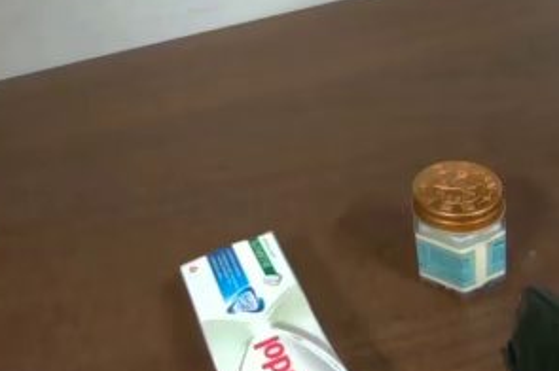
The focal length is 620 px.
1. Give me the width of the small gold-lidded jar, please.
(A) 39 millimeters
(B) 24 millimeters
(A) 39 millimeters
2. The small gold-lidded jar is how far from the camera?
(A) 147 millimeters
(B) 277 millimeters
(B) 277 millimeters
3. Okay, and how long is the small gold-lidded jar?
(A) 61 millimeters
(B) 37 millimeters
(A) 61 millimeters
